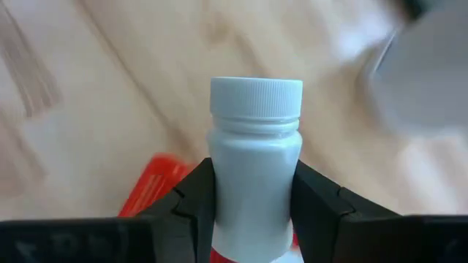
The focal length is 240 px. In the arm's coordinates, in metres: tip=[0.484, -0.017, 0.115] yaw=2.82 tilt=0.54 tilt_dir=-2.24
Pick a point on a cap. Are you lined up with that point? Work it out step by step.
Cap: pixel (247, 98)
Where the gripper would land: (254, 171)
Offset right in the picture ≈ -0.013 m
Offset up in the picture ≈ 0.024 m
Picture right, in the arm's axes = (cos(yaw), sin(yaw)) = (cos(2.82), sin(2.82)) = (-0.949, 0.316)
Picture up, in the arm's axes = (-sin(yaw), cos(yaw)) = (-0.316, -0.949)
Move = offset right * picture right + offset up * picture up = -0.013 * (-0.949, 0.316) + 0.024 * (-0.316, -0.949) = (0.005, -0.027) m
Goal = tip + move = (0.484, -0.017) + (0.005, -0.027) = (0.489, -0.044) m
Distance to move = sqrt(0.005^2 + (-0.027)^2) = 0.027 m
Lined up (within 0.02 m)? 0.027 >= 0.02, so no
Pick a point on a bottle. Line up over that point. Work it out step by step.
Bottle: pixel (254, 138)
Where the gripper would land: (254, 171)
Offset right in the picture ≈ -0.010 m
Offset up in the picture ≈ 0.011 m
Picture right, in the arm's axes = (cos(yaw), sin(yaw)) = (cos(2.82), sin(2.82)) = (-0.949, 0.316)
Picture up, in the arm's axes = (-sin(yaw), cos(yaw)) = (-0.316, -0.949)
Move = offset right * picture right + offset up * picture up = -0.010 * (-0.949, 0.316) + 0.011 * (-0.316, -0.949) = (0.006, -0.014) m
Goal = tip + move = (0.484, -0.017) + (0.006, -0.014) = (0.490, -0.031) m
Distance to move = sqrt(0.006^2 + (-0.014)^2) = 0.015 m
Lined up before the move (within 0.02 m)? 0.015 < 0.02, so yes
